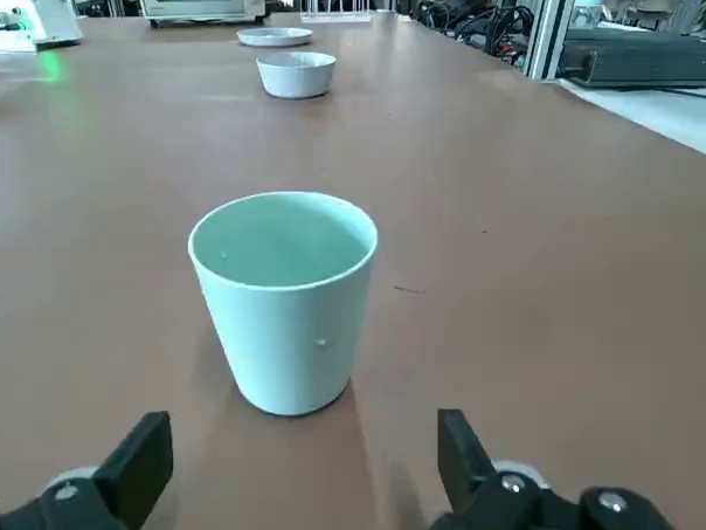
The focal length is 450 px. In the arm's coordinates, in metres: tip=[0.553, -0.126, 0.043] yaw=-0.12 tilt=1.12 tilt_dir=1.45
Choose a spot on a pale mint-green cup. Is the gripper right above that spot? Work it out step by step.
Pale mint-green cup: at (281, 260)
Going straight down, the gripper lands at: (311, 485)
Offset right in the picture ≈ -0.019 m
Offset up in the picture ≈ 0.089 m
Picture right, in the arm's axes = (cos(yaw), sin(yaw)) = (cos(-0.12), sin(-0.12)) = (0.993, -0.120)
Picture up, in the arm's axes = (-sin(yaw), cos(yaw)) = (0.120, 0.993)
Move = offset right × picture right + offset up × picture up = -0.019 × (0.993, -0.120) + 0.089 × (0.120, 0.993) = (-0.008, 0.091) m
Goal = tip + move = (0.553, -0.126) + (-0.008, 0.091) = (0.545, -0.035) m
Length of the move = √((-0.008)² + 0.091²) = 0.091 m
Lined up (within 0.02 m)? 0.091 ≥ 0.02, so no
